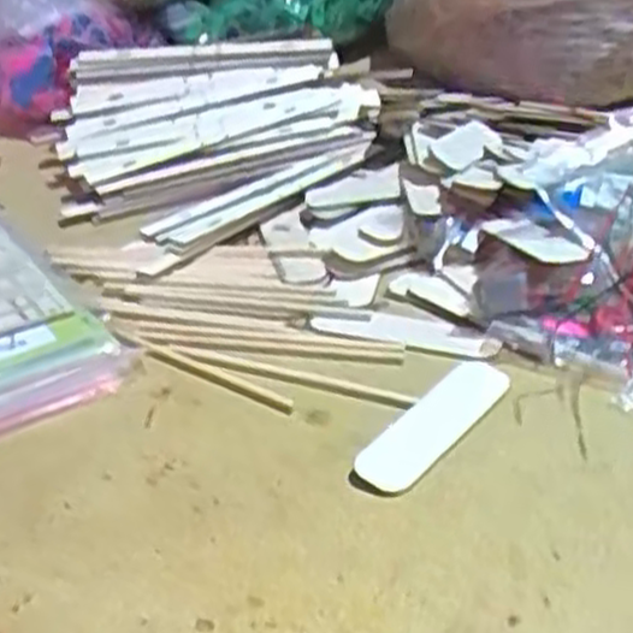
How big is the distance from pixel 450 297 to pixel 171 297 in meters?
0.16

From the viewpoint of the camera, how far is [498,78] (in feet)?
2.70

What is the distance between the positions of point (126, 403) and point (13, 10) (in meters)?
0.46

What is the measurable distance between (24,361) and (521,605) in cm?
28.5

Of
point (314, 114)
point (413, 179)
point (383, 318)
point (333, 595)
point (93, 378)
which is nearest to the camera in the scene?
point (333, 595)

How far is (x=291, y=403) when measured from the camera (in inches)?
18.33

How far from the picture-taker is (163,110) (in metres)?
0.75

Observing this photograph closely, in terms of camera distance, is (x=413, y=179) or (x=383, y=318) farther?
(x=413, y=179)

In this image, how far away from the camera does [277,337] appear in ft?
1.71

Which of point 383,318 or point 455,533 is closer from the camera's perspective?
point 455,533

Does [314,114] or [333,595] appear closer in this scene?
[333,595]

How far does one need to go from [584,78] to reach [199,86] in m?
0.31

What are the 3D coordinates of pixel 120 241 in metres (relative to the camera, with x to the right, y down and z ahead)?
(-0.128, -0.048, 0.623)

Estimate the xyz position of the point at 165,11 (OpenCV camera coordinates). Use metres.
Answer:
(-0.124, -0.247, 0.802)

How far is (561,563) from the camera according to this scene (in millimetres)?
365

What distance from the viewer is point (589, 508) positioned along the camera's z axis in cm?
39.1

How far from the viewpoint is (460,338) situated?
1.666 feet

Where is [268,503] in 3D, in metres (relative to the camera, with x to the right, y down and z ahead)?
(-0.020, 0.080, 0.400)

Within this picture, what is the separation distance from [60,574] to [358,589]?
4.70 inches

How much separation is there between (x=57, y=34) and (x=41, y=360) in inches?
14.88

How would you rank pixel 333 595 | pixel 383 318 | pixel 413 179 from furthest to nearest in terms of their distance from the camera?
1. pixel 413 179
2. pixel 383 318
3. pixel 333 595

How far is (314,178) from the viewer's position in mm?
692

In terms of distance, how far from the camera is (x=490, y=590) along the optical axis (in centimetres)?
35.2
